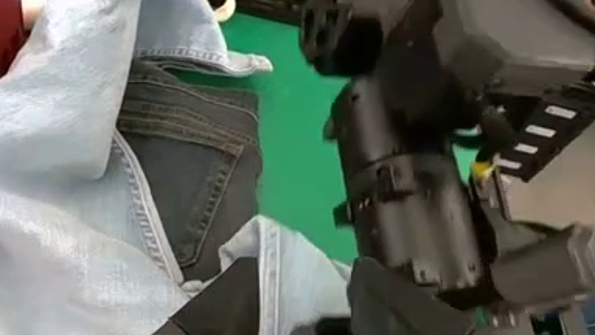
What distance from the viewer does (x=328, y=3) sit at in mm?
269

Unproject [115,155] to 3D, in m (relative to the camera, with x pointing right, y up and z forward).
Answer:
(-0.164, 0.011, 0.440)

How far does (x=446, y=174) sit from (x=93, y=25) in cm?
27.1

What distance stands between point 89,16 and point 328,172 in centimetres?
30.4

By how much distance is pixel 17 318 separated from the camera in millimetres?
316

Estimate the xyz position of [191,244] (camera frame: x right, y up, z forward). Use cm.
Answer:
(-8.9, -6.4, 41.1)

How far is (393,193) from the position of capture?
227 millimetres

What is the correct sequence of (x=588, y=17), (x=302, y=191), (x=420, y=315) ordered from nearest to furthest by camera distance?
(x=420, y=315)
(x=588, y=17)
(x=302, y=191)

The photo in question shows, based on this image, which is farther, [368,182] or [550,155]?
[550,155]

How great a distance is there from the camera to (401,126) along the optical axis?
24.3cm

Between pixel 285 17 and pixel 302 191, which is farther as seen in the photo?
pixel 285 17

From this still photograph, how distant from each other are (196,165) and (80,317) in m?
0.186

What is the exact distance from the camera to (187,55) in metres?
0.569

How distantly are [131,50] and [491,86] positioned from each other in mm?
299

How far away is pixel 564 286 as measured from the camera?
6.60 inches

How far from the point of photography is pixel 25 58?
33.9 cm

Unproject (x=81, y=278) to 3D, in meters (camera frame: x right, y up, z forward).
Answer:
(-0.139, -0.071, 0.306)

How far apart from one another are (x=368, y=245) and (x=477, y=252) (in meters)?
0.045

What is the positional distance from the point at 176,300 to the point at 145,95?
9.97 inches

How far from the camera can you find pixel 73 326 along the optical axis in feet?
1.019

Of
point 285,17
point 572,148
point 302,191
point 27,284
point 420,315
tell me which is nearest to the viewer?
point 420,315

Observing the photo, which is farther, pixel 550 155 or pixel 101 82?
pixel 550 155

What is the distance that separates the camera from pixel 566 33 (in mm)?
192
